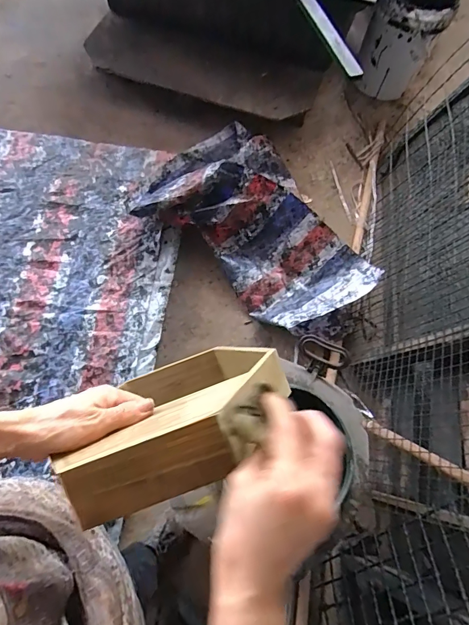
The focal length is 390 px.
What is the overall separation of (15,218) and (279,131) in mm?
1019

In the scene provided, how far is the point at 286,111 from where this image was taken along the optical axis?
4.648ft

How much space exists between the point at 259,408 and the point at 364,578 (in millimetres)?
832

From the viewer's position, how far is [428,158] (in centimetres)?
123.6

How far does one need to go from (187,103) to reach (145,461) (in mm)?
1470

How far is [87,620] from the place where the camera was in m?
0.419

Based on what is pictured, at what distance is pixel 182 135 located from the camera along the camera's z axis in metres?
1.485

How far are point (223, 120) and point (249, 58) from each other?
241mm

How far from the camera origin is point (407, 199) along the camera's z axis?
1281 millimetres

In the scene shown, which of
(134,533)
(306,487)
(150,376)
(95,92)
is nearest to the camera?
(306,487)

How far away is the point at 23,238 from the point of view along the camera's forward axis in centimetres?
132.3

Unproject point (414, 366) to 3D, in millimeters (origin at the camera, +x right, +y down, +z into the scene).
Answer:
(430, 128, 945)

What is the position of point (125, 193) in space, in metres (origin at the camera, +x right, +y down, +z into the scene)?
(-0.389, -0.427, 1.378)

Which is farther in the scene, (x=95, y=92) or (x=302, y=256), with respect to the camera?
(x=95, y=92)

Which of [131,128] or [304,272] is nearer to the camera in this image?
[304,272]

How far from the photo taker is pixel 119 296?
1.273 metres

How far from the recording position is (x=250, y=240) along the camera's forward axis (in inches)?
52.20

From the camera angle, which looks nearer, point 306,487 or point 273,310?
point 306,487

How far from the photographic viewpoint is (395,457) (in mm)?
1050

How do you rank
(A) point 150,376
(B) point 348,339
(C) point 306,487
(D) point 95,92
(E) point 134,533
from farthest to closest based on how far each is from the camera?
(D) point 95,92, (B) point 348,339, (E) point 134,533, (A) point 150,376, (C) point 306,487

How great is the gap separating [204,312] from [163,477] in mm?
964

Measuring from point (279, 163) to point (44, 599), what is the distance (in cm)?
137.4

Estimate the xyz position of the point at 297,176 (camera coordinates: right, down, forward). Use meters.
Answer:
(0.235, -0.512, 1.462)
